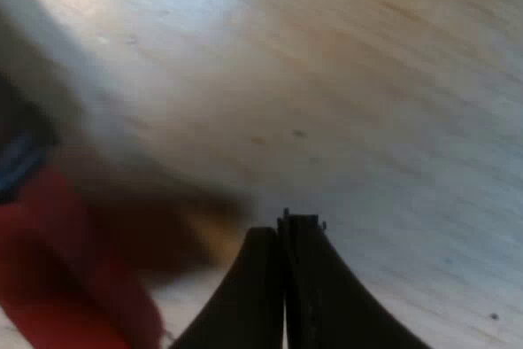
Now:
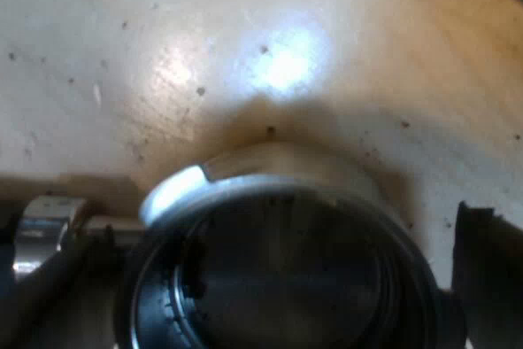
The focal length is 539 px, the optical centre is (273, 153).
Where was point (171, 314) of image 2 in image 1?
out of view
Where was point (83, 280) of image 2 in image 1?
on the gripper
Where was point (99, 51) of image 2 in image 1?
out of view
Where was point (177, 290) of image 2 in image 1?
out of view
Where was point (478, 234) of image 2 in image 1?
on the gripper
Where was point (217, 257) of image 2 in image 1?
out of view
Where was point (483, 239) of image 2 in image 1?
on the gripper
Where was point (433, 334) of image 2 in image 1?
out of view
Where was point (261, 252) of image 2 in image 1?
out of view
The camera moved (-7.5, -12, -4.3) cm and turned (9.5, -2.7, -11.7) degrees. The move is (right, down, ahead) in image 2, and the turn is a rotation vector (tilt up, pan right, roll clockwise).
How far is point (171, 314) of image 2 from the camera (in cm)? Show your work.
Same point in image 1: out of view, so can't triangulate
Depth by eye ~ 11.1 cm
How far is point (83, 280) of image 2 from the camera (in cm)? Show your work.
Same point in image 1: it moves with the camera, so can't triangulate
Depth by eye ~ 8.2 cm
